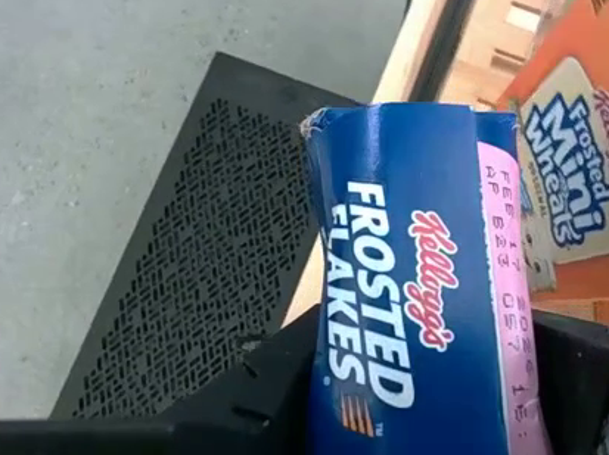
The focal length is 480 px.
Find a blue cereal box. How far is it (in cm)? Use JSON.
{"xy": [429, 430], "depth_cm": 6.5}
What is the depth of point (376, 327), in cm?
6.9
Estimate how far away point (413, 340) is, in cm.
6.8
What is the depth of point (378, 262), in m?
0.072
